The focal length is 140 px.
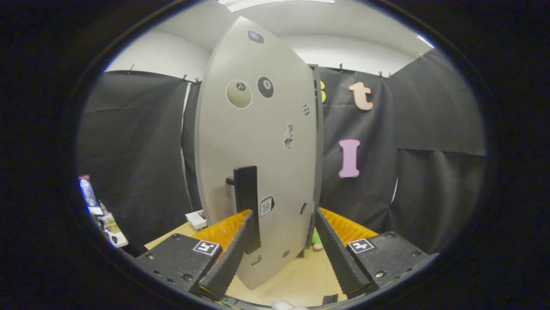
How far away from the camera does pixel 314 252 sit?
51.3 cm

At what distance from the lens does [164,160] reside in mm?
788

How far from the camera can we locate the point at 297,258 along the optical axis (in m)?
0.49

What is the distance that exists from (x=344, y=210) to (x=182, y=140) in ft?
4.84

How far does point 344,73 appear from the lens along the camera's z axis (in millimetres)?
834

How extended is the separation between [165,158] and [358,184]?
57.46 inches

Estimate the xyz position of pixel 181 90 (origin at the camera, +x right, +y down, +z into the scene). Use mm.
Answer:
(-853, -662, 838)

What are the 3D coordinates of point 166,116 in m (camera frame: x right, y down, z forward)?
(-0.886, -0.363, 0.765)

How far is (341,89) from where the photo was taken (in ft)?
2.80

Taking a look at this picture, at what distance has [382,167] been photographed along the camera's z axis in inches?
31.62

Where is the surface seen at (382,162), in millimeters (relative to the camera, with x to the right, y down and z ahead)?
(754, 53, 803)

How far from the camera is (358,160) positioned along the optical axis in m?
0.85

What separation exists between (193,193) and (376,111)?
168.2 centimetres

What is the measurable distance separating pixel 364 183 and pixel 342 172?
20.7cm

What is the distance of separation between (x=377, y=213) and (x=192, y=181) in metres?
1.57

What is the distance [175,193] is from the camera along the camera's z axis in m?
0.86

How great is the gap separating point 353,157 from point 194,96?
1.42 meters

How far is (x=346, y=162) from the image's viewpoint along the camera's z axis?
2.865ft
